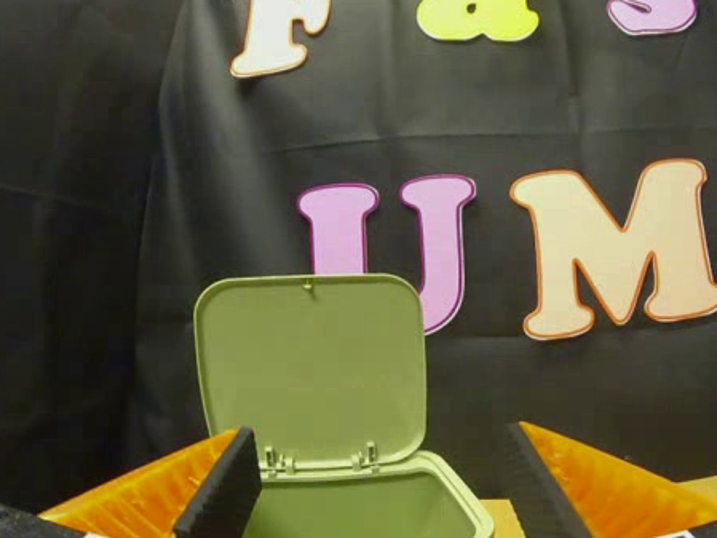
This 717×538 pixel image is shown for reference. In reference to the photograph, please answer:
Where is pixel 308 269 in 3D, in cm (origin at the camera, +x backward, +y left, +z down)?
(-85.0, 8.4, 0.1)

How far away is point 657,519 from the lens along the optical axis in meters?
0.083

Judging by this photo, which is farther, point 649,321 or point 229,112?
point 229,112

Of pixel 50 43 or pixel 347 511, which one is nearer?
pixel 347 511

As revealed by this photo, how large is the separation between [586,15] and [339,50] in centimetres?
45.8

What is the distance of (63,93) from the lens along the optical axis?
0.630 meters

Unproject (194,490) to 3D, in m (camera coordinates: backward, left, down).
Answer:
(-0.114, 0.042, 0.066)

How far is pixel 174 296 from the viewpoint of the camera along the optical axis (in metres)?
0.912

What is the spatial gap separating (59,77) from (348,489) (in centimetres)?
72.6

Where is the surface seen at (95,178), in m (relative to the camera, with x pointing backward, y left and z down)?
(-0.734, 0.433, -0.154)

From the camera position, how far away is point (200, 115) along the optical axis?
3.003ft

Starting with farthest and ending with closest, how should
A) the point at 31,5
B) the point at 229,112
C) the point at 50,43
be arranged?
the point at 229,112
the point at 50,43
the point at 31,5

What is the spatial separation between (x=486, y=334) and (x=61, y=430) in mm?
688

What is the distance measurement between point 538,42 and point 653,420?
748mm

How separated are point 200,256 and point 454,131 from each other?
528 mm

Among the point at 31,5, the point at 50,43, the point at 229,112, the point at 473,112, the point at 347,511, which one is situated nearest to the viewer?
the point at 347,511

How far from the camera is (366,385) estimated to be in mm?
401

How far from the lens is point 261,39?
2.872 ft

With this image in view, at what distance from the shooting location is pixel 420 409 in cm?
41.0

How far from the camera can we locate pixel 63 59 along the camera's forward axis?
0.614 metres

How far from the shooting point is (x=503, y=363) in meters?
0.760

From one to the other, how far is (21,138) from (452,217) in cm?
65.7
